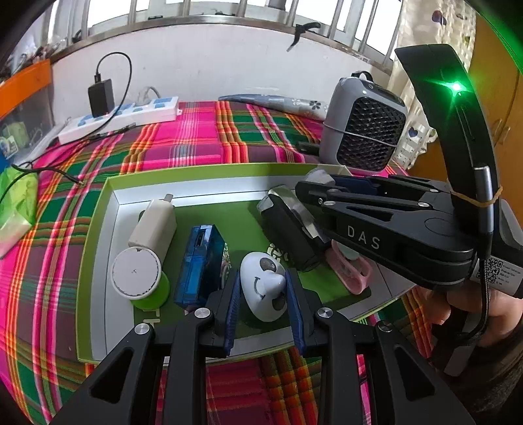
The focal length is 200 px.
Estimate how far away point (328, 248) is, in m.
0.160
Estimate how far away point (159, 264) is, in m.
0.104
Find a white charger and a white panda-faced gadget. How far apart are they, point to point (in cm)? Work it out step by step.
White charger: pixel (153, 222), depth ≈ 12.0 cm
White panda-faced gadget: pixel (262, 289), depth ≈ 11.1 cm
Offset across the image ≈ 8.1 cm
Depth offset = 12.0 − 11.1 = 0.9 cm
Distance = √(offset across the image² + depth offset²) = √(8.1² + 0.9²) = 8.1 cm
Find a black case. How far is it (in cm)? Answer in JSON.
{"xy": [287, 229], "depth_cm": 14.9}
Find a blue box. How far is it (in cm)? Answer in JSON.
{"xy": [199, 261], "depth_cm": 10.6}
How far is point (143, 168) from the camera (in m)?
0.200
